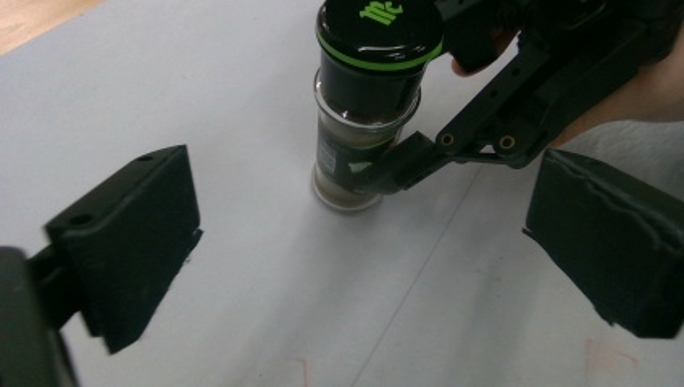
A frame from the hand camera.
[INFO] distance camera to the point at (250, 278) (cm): 17
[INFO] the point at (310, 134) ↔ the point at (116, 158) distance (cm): 11
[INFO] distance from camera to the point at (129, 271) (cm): 7
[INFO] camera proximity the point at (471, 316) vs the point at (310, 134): point at (471, 316)
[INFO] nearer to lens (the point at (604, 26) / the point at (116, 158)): point at (604, 26)
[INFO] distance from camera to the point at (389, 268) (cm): 18
